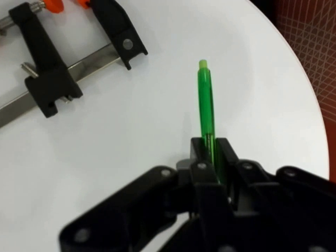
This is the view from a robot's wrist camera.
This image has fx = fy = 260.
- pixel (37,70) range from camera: 23.6 cm
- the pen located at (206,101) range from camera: 17.1 cm
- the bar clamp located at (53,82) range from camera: 23.6 cm
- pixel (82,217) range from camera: 9.2 cm
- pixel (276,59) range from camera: 28.9 cm
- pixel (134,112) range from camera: 28.0 cm
